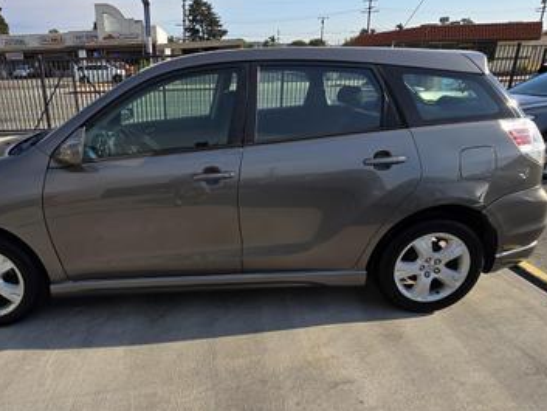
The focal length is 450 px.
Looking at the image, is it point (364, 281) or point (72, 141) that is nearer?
point (72, 141)

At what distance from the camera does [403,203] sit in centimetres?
299

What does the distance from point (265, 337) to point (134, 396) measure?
90 centimetres

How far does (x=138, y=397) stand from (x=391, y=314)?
5.81 ft

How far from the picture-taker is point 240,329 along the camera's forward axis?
290 centimetres

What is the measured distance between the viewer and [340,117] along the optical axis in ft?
9.64

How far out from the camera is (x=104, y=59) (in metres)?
9.10

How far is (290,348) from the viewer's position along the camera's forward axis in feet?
9.06

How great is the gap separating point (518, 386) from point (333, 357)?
924 mm

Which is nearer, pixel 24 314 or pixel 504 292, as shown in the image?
pixel 24 314

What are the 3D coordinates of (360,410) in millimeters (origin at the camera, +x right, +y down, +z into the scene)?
(408, 1015, 2341)

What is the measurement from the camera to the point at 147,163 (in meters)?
2.63

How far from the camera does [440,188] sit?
119 inches

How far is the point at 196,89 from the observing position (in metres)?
2.88

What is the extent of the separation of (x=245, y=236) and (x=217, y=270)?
0.98ft

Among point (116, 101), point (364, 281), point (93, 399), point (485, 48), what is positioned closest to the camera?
point (93, 399)

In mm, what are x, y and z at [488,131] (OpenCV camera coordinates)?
(1321, -469, 3138)

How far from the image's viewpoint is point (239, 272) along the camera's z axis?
9.66ft

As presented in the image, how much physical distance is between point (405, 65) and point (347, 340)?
1.77 meters

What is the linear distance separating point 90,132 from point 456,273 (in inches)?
101

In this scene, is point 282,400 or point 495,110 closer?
point 282,400

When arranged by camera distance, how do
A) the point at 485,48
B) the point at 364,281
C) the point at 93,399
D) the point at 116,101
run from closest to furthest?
the point at 93,399, the point at 116,101, the point at 364,281, the point at 485,48

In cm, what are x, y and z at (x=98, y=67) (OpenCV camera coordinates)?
(-374, -294, 907)
